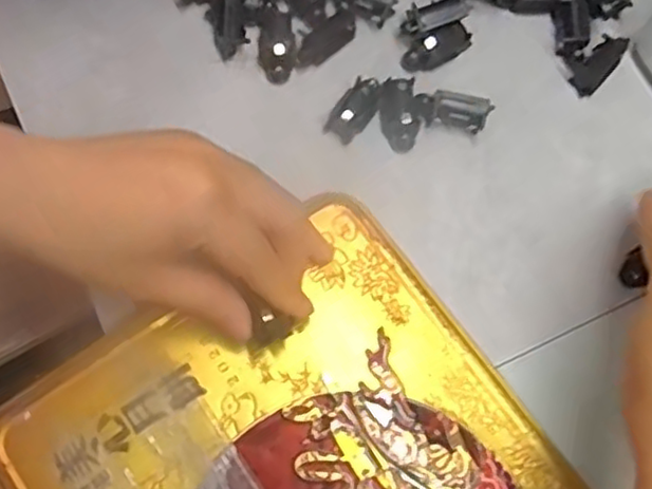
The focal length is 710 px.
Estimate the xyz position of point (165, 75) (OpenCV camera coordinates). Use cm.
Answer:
(-8.1, -8.5, 35.2)

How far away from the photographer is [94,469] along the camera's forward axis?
0.277 metres

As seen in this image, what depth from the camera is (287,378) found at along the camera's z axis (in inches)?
11.73

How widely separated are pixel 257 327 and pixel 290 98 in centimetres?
12.6

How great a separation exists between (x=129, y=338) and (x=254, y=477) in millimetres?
78

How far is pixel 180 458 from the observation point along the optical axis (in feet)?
0.927

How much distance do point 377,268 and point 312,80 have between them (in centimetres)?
10.4

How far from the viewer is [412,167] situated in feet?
1.141

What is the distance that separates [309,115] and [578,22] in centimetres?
14.3

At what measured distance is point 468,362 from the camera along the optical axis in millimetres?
309

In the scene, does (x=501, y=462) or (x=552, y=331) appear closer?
(x=501, y=462)

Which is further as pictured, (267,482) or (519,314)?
(519,314)

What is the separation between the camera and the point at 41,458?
0.905ft

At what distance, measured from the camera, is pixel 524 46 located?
0.374m

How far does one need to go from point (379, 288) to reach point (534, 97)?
0.136 metres

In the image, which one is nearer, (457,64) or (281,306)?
(281,306)

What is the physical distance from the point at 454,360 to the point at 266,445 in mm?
88

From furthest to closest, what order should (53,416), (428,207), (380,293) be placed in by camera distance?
(428,207), (380,293), (53,416)

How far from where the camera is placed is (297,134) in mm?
350

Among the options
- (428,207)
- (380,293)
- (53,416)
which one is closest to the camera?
(53,416)

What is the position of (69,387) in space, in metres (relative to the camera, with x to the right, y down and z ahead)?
(-0.107, 0.059, 0.286)

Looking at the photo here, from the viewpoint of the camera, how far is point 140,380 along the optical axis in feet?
0.949

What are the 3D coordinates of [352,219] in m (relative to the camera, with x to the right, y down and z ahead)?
(0.011, -0.012, 0.325)
